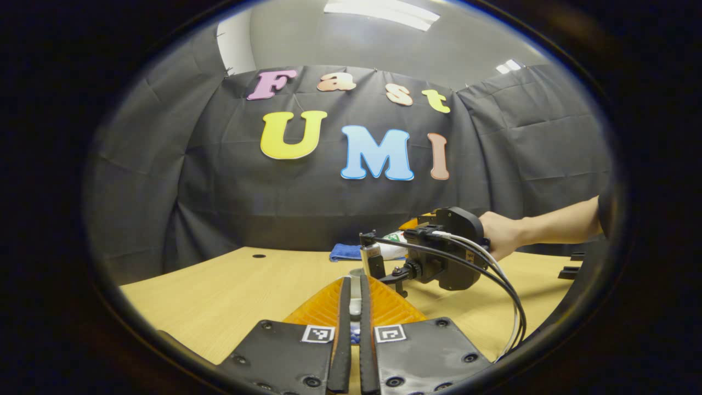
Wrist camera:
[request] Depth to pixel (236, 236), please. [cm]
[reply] I'd estimate 75.6 cm.
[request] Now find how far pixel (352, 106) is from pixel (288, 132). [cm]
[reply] About 41.0 cm apart.
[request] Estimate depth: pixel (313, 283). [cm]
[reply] That's 42.9 cm.
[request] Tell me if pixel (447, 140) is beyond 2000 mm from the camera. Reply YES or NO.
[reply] NO
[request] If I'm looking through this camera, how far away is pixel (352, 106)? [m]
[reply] 0.883 m.
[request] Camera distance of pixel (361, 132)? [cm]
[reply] Depth: 86.3 cm.
